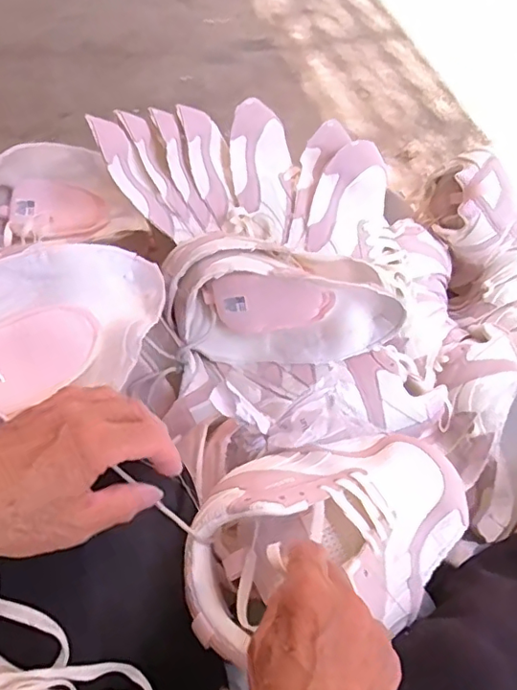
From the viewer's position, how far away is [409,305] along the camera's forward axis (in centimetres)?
75.2

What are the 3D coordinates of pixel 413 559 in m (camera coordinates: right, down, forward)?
(0.116, 0.160, 0.411)

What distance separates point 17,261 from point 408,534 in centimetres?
39.6

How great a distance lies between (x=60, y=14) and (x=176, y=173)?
0.914m

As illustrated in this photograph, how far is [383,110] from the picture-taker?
3.970 ft

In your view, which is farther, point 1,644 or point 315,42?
point 315,42

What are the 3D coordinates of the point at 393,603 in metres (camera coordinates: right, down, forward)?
(0.093, 0.177, 0.377)

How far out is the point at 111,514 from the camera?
297 mm

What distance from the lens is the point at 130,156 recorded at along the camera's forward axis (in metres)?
0.570

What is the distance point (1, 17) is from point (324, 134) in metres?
0.985

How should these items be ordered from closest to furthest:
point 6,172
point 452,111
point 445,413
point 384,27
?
1. point 445,413
2. point 6,172
3. point 452,111
4. point 384,27

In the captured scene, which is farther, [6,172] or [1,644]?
[6,172]

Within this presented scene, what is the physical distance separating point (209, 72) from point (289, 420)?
1.017 metres

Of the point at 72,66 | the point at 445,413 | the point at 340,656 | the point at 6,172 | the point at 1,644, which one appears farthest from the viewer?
the point at 72,66

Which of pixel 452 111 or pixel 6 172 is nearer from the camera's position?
pixel 6 172

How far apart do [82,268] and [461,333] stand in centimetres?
52.4

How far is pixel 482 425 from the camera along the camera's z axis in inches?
26.85

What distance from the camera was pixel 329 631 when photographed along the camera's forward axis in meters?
0.265

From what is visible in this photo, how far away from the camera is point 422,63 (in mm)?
1325

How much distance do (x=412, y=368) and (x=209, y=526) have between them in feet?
1.228

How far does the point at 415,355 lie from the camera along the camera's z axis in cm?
74.1

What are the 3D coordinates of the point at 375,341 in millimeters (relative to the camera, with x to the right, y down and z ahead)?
(124, -4, 581)

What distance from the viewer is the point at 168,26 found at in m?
1.243
